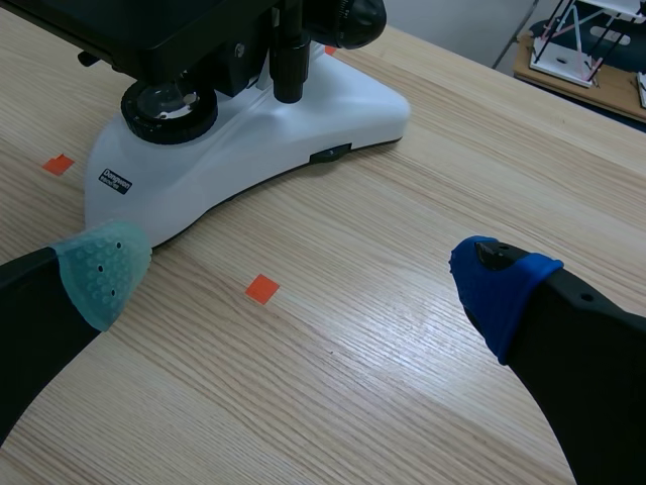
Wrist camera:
How far from the camera would you say the spot at pixel (343, 347) is in inches? Leave out the unit.
11.3
dist the spot at pixel (510, 435) to the spot at pixel (178, 401) in inches? Leave out the unit.
8.9
Which has the lower depth value, the spot at pixel (65, 454) or the spot at pixel (140, 62)?
spot at pixel (140, 62)
What's the camera's distance to the spot at pixel (560, 433) in inches? Leave out the unit.
3.1
